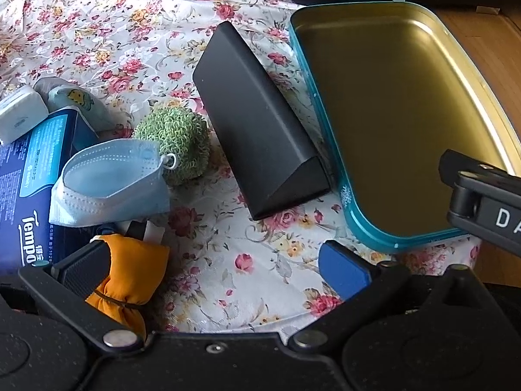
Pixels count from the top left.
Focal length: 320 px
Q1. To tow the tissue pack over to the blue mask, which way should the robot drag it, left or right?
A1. right

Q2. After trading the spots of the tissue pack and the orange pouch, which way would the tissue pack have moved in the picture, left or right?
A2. right

